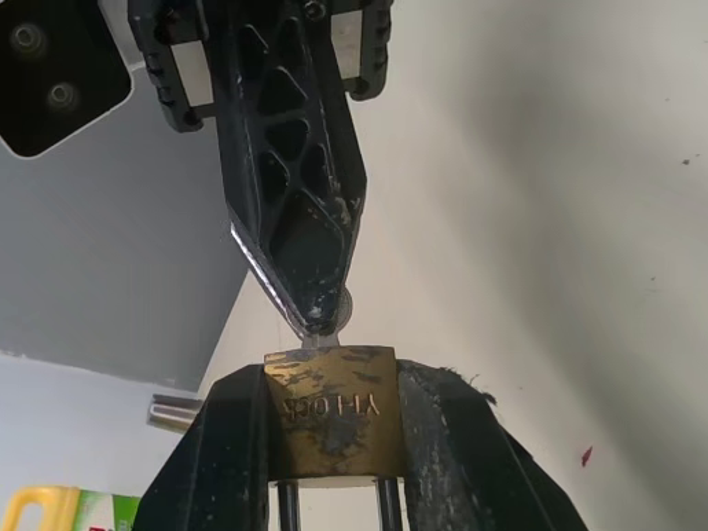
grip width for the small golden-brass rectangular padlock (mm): 20
